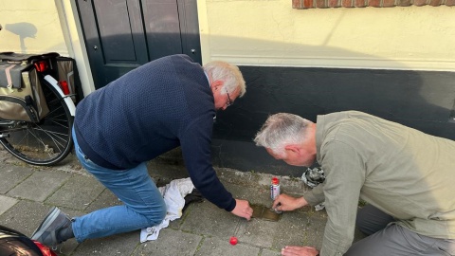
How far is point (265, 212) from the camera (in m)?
3.021
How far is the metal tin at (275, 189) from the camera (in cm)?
310.2
